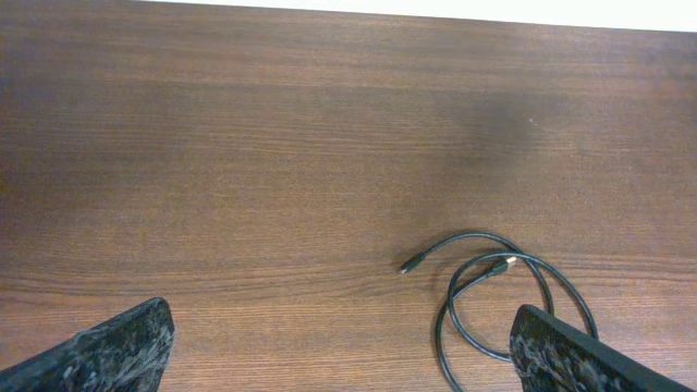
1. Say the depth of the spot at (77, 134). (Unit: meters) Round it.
Somewhere near 0.41 meters.
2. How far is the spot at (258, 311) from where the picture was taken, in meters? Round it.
Looks like 0.35 meters.
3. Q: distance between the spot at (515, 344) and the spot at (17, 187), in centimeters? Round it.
Close to 49 centimeters.
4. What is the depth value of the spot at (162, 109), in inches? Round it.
Its depth is about 17 inches.
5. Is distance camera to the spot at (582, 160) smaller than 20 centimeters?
Nope
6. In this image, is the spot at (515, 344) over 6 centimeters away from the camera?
Yep
